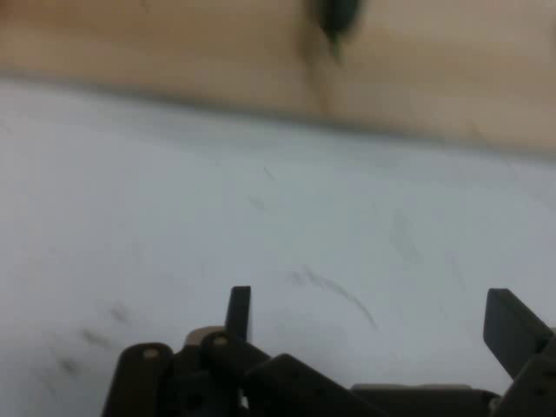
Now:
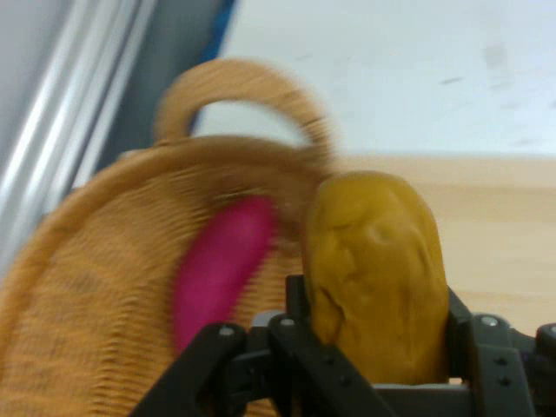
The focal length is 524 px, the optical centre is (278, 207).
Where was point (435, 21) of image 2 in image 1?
out of view
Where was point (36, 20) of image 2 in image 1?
out of view
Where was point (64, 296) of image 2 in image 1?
out of view
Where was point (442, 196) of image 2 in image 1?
out of view
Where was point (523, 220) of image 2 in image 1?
out of view
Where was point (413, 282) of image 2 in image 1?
out of view
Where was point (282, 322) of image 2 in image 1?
on the gripper
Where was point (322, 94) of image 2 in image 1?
out of view
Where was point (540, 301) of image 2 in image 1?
out of view
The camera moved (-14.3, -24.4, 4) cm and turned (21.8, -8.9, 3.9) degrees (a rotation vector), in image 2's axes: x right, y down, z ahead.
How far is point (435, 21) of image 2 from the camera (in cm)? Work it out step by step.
Match in image 1: out of view, so can't triangulate
Estimated depth ≈ 40.9 cm
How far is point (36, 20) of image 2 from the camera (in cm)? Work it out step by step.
Match in image 1: out of view, so can't triangulate
Estimated depth ≈ 44.3 cm
